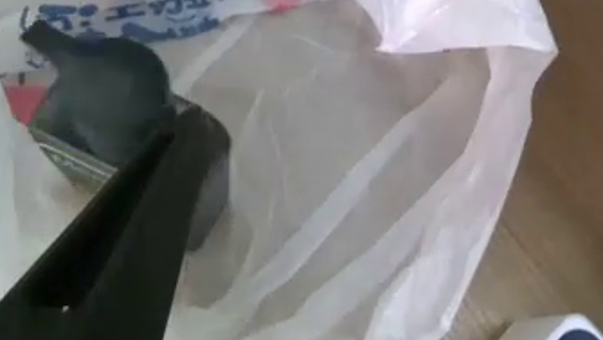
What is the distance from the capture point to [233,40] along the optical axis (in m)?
0.327

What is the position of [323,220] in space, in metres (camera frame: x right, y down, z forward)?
(0.011, 0.025, 0.297)

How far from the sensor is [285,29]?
32.7 cm

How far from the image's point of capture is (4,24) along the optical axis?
29.3 cm

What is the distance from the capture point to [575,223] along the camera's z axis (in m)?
0.317

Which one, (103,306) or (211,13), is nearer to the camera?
(103,306)

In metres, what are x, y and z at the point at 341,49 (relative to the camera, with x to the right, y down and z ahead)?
(0.022, -0.067, 0.323)

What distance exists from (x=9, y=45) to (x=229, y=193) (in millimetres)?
124

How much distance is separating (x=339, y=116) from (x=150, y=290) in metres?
0.230

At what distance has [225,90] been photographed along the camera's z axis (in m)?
0.320

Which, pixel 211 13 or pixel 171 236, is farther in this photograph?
pixel 211 13

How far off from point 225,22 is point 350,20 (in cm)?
6.8

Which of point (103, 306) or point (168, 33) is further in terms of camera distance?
point (168, 33)

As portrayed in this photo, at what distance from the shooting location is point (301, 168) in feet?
1.006

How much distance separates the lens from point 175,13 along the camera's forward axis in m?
0.325

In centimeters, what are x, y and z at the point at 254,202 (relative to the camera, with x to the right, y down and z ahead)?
(-2.3, 1.6, 30.3)

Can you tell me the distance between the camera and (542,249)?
31.1 cm

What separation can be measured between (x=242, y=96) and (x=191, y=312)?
11.3cm

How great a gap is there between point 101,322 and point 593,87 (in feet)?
1.136

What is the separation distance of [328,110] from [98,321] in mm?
245

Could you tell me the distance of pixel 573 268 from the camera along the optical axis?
1.009ft
